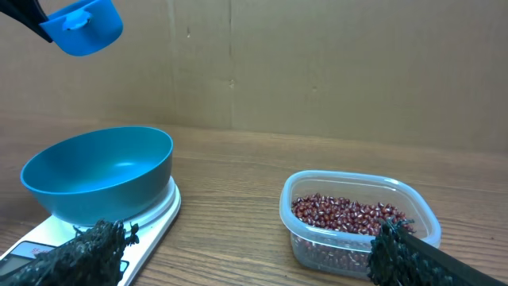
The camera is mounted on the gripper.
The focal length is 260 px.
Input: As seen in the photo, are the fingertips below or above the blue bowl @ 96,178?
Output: Below
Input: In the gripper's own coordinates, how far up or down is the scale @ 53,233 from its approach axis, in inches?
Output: Down: 6.2 inches
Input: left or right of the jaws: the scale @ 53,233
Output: Left
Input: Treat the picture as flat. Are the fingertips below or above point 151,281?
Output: Above
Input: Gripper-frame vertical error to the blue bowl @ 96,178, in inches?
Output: Down: 5.3 inches
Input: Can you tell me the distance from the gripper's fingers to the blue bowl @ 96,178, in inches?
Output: ~14.3 inches
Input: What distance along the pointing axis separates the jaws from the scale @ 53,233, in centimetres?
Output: ~16.0 centimetres
